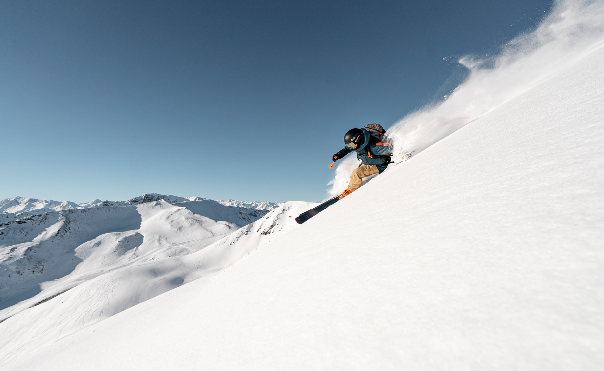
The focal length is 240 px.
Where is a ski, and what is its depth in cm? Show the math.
Location: (316, 210)
Opposite edges: (296, 221), (339, 196)
Size in pixels = √((339 − 296)² + (221 − 196)²) = 50 px
Real size ≈ 83.4 cm
Depth = focal length × real size ÷ size in pixels = 240 × 83.4 ÷ 50 = 400.3 cm
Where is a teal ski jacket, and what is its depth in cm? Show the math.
Location: (372, 151)
Opposite edges: (346, 145), (390, 160)
Size in pixels = √((390 − 346)² + (160 − 145)²) = 46 px
Real size ≈ 73.2 cm
Depth = focal length × real size ÷ size in pixels = 240 × 73.2 ÷ 46 = 381.9 cm
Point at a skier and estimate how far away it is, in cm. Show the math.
Location: (365, 153)
Opposite edges: (344, 196), (377, 124)
Size in pixels = √((377 − 344)² + (196 − 124)²) = 79 px
Real size ≈ 128.4 cm
Depth = focal length × real size ÷ size in pixels = 240 × 128.4 ÷ 79 = 390.1 cm
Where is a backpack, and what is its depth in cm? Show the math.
Location: (376, 138)
Opposite edges: (373, 124), (386, 165)
Size in pixels = √((386 − 373)² + (165 − 124)²) = 43 px
Real size ≈ 70.6 cm
Depth = focal length × real size ÷ size in pixels = 240 × 70.6 ÷ 43 = 394.0 cm
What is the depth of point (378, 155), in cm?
386.2
